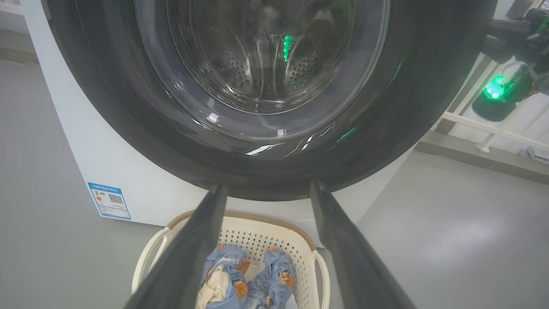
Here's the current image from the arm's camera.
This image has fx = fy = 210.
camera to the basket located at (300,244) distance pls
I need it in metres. 0.442 metres
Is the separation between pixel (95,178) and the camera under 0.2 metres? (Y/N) N
